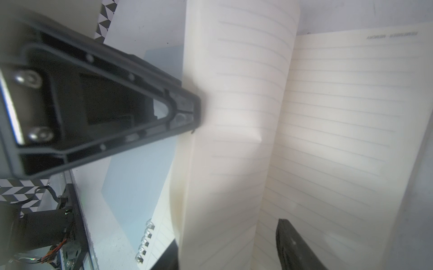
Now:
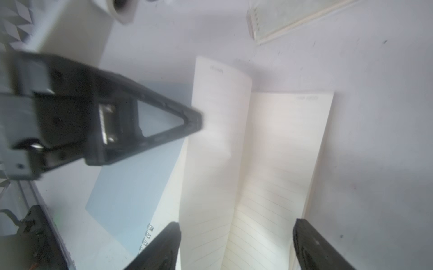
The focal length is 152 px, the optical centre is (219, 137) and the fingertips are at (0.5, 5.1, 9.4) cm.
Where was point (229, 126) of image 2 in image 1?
[258, 96]
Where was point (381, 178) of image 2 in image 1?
out of view
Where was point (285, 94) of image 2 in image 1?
[354, 32]
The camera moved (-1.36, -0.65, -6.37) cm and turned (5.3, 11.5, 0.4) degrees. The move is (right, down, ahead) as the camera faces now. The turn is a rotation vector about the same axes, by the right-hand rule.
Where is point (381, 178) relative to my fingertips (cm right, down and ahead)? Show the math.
Same point in image 1: out of view, so can't triangulate
Depth ≈ 13.5 cm
Right of the camera ≈ 14.4 cm
Down from the camera ≈ 3.4 cm
Offset = (right, down, depth) - fingertips = (14.4, 3.4, 13.5) - (0.5, 5.1, 9.4) = (13.9, -1.7, 4.1) cm
Would closing now pinch that exact spot? no
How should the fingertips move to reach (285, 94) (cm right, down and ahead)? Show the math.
Same point in image 1: (354, 32)
Lens distortion: small
Corrected for the turn = (354, 32) rotated by (-5.3, -11.5, -0.4) degrees = (302, 63)
Shift in y = 63 - 94 = -31 px
Pixels from centre = 63 - 137 = -74 px
Depth = (focal length · move down - pixels from centre · move ahead) / shift = (152 · (-0.65) - (-74) · (-6.37)) / (-31) = (-98.8 - 471.38) / (-31) = -570.18 / (-31) = 18.4 cm
Right of the camera ≈ 8.0 cm
Down from the camera ≈ -4.8 cm
Offset = (right, down, depth) - fingertips = (8.0, -4.8, 18.4) - (0.5, 5.1, 9.4) = (7.5, -9.9, 9.0) cm
Would closing now pinch that exact spot? no
